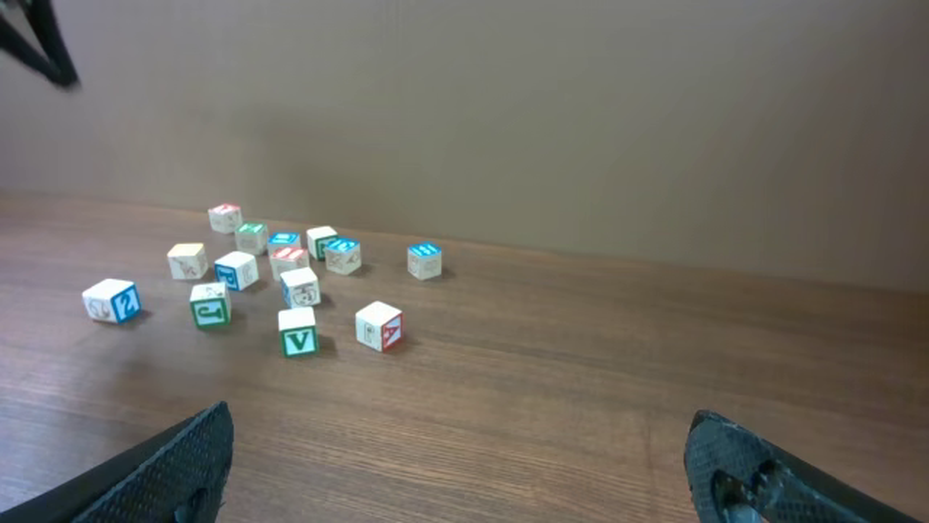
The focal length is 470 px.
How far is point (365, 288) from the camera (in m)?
0.505
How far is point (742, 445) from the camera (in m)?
0.077
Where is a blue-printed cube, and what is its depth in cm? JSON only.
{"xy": [111, 298], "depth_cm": 42.3}
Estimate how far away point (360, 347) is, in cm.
41.1
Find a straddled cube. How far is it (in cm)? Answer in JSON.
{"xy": [211, 305], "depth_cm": 42.8}
